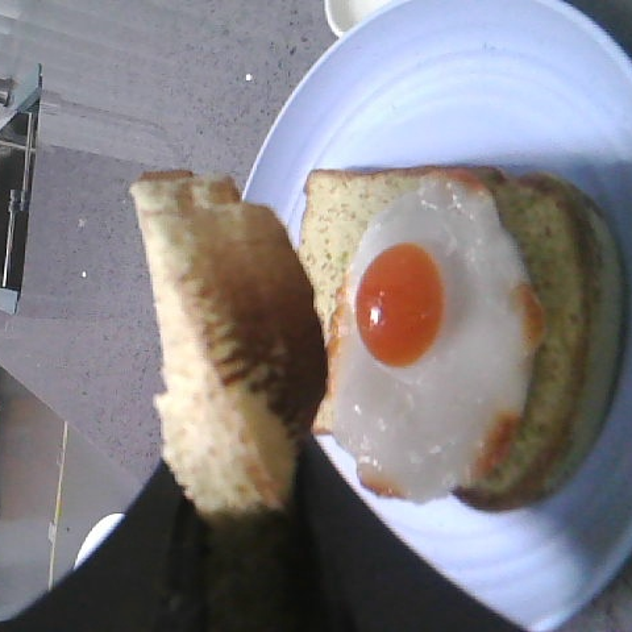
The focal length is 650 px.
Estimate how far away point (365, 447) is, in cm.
21.4
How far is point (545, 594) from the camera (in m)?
0.185
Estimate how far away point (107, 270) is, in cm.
57.4
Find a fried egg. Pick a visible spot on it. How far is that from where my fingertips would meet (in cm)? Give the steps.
Where the fingertips would meet: pixel (248, 478), depth ≈ 11.7 cm
Fried egg: pixel (436, 316), depth ≈ 19.4 cm
Forward = object depth − fingertip depth = 19.4 − 11.7 = 7.7 cm
Right of the fingertips ≈ 5.8 cm
Down from the fingertips ≈ -2.7 cm
Straight-line distance = √(forward² + right² + down²) = √(7.7² + 5.8² + (-2.7)²) = 10.0 cm
